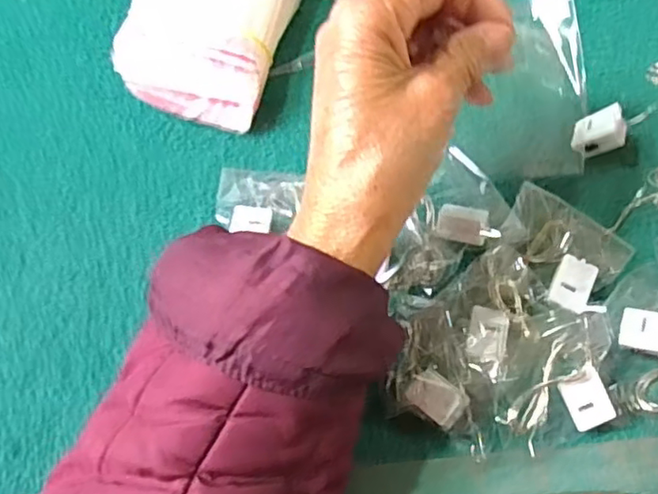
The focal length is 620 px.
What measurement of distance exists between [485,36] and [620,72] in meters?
0.138

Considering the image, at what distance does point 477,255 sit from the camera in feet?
1.031

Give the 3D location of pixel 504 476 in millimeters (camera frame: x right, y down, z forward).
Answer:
(85, 111, 280)

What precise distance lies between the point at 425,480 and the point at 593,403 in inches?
3.49

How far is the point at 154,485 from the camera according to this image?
23.2cm

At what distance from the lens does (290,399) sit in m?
0.230

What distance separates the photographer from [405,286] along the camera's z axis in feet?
1.017

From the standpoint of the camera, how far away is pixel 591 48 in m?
0.365

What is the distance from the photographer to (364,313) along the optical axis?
23.6cm

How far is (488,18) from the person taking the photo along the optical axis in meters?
0.268

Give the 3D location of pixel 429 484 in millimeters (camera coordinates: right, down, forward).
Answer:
(49, 115, 285)

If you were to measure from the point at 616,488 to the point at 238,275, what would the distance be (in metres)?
0.203

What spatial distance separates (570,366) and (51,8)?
36.9 centimetres

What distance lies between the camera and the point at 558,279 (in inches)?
11.90

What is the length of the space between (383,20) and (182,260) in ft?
0.387

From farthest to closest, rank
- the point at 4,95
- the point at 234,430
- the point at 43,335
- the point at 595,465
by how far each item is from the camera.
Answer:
the point at 4,95 → the point at 43,335 → the point at 595,465 → the point at 234,430

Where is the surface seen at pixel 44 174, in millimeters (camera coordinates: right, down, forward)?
(-153, -37, 377)

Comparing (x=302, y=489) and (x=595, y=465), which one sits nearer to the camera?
(x=302, y=489)

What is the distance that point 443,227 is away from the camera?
1.040 feet

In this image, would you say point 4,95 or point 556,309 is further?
point 4,95

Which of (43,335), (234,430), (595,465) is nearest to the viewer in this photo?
(234,430)

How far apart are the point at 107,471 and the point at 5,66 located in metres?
0.268
